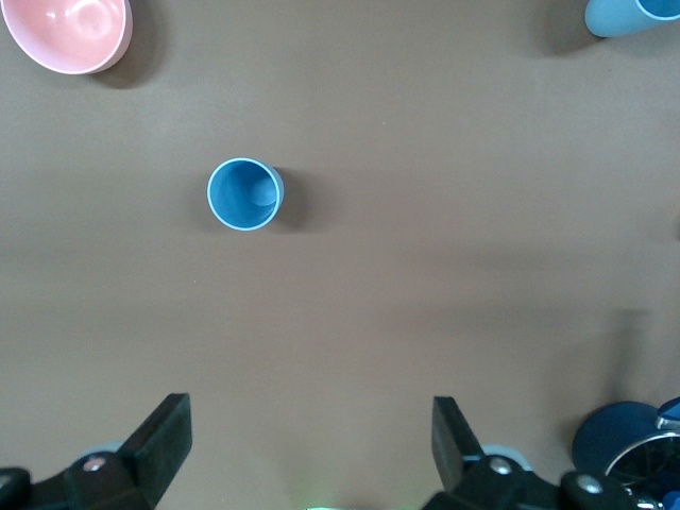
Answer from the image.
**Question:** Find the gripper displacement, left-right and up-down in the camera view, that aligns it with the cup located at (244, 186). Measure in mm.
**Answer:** 115 mm to the left / 108 mm up

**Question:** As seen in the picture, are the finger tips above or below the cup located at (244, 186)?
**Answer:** below

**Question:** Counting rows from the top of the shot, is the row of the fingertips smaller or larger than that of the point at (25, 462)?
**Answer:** smaller

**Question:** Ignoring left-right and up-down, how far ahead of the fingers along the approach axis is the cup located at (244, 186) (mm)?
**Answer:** approximately 397 mm

